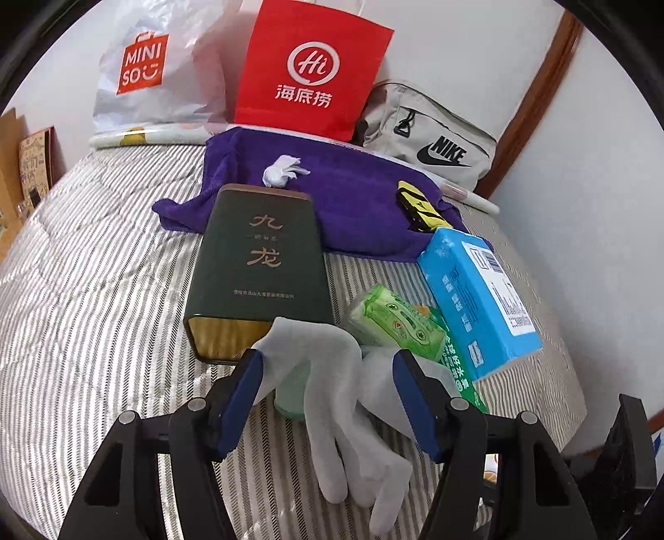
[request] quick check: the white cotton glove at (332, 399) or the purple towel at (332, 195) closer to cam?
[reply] The white cotton glove
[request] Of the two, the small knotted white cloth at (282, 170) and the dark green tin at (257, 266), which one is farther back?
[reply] The small knotted white cloth
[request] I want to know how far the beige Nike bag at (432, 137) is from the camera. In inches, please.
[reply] Approx. 16.3 in
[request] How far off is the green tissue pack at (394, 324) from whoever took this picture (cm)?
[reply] Approx. 17.5 cm
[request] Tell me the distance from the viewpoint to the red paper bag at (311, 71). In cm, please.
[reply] Approx. 31.0 cm
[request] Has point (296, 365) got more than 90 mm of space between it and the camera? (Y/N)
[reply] Y
